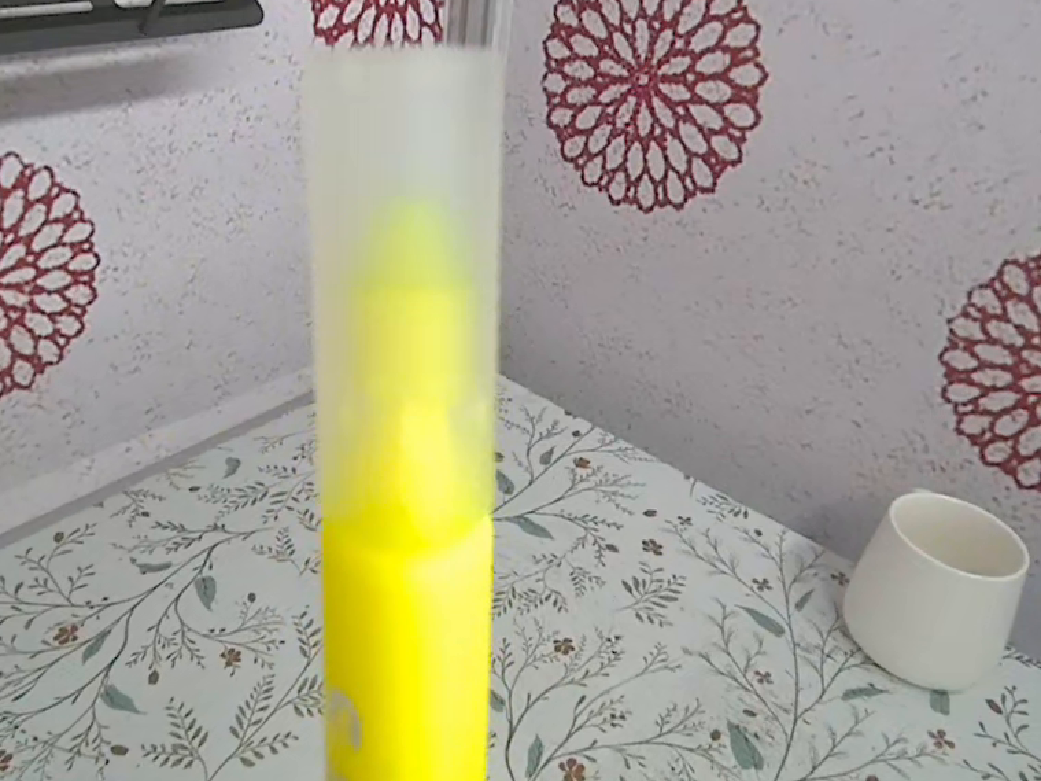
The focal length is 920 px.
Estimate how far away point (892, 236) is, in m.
0.666
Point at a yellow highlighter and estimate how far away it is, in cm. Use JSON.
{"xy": [398, 111], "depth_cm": 6.8}
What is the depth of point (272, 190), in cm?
78.0
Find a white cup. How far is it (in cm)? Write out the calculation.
Position in the image: (937, 581)
Edges: (902, 678), (969, 504)
Span in the image = √((969 - 902)² + (678 - 504)²) = 186 px
True span ≈ 11.5 cm
Depth = focal length × true span / span in the image = 920 × 11.5 / 186 = 56.9 cm
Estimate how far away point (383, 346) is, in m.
0.071
